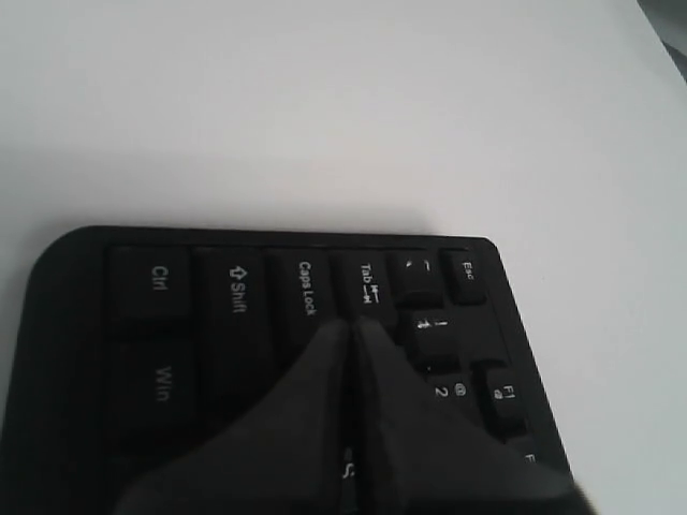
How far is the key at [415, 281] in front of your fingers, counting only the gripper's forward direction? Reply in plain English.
Along where the gripper points, the separation between its tips and the key at [415, 281] is 4.3 cm.
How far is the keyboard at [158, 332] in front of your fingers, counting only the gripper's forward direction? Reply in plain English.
Along where the gripper points, the separation between its tips and the keyboard at [158, 332] is 0.7 cm.
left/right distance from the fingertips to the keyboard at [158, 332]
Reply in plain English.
The side offset from the fingertips to the keyboard at [158, 332] works out to 4.4 cm left.
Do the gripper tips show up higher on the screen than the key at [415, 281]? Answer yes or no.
No.
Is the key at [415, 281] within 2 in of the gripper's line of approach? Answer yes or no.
Yes
